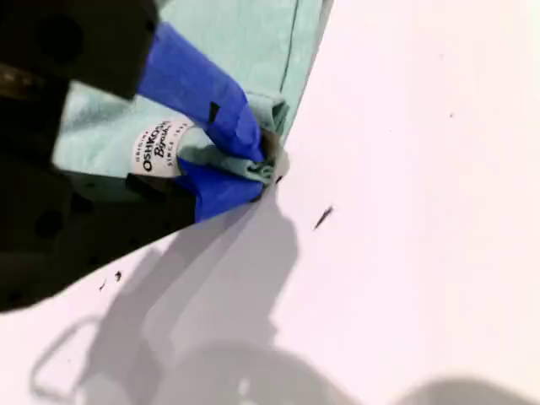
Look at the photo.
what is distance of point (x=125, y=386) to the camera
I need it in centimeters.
Roughly 11.4 cm.
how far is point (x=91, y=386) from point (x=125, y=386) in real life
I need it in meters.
Roughly 0.013 m.
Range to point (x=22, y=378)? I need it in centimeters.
Roughly 12.9 cm.
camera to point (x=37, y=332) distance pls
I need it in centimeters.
Roughly 13.4 cm.
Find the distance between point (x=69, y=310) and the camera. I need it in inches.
Roughly 5.3 in.
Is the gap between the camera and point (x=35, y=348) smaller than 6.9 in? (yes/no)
Yes.
